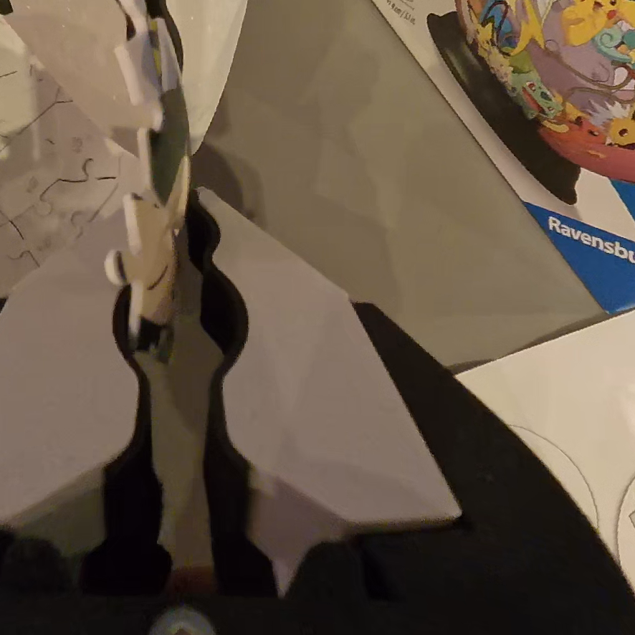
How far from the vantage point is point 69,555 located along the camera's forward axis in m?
0.07

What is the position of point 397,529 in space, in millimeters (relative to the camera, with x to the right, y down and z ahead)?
(7, 22, 70)

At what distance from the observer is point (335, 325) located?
0.312ft

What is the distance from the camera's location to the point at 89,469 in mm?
66

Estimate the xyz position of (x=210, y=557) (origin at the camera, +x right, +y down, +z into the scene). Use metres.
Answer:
(-0.035, 0.072, 0.182)

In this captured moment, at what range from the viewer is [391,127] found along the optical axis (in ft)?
0.74

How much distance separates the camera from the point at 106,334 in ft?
0.28

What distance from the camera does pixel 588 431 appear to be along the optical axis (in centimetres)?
21.9

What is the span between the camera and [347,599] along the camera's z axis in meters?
0.06

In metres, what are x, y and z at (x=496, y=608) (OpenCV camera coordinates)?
(0.016, 0.027, 0.066)

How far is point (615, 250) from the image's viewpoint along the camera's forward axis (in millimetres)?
211

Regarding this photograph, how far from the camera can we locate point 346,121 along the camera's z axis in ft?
0.73
